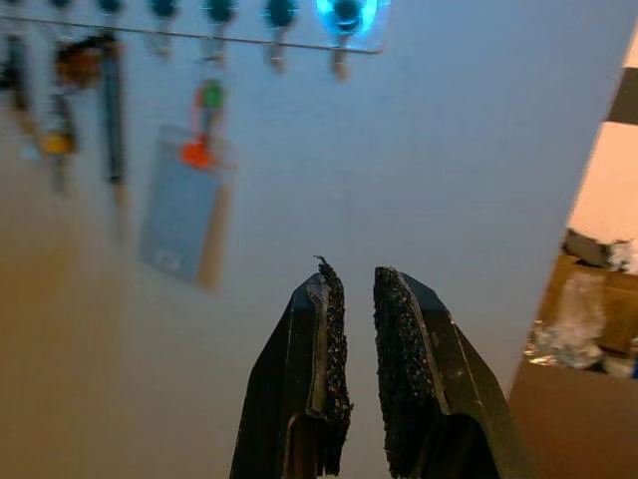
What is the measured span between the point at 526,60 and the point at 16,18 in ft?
1.21

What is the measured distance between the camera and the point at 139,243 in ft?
1.09

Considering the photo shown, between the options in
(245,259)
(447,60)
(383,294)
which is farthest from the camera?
(245,259)

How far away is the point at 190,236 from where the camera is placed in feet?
1.04

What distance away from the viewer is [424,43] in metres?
0.24

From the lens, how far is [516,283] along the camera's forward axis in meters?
0.26

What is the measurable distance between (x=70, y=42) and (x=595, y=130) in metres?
0.37

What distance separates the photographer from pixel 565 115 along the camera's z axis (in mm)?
233

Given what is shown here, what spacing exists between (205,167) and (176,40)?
0.09 meters

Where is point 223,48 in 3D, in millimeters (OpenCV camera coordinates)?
(-65, -128, 275)

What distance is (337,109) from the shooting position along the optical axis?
26.6 cm

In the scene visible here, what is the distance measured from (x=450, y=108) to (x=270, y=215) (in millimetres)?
142

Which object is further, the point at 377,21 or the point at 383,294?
the point at 377,21

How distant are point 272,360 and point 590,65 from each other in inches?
9.83

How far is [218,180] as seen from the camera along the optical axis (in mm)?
298

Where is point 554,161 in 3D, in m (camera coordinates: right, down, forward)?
(0.144, -0.044, 0.241)

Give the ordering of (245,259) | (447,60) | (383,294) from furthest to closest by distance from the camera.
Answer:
(245,259), (447,60), (383,294)

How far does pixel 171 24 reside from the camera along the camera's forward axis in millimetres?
279

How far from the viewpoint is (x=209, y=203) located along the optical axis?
30.5 cm

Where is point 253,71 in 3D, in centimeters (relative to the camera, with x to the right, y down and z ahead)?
(-4.4, -11.1, 27.3)

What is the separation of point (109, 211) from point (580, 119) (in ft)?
1.14

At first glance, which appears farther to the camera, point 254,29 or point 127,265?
point 127,265

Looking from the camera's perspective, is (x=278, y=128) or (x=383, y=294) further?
(x=278, y=128)
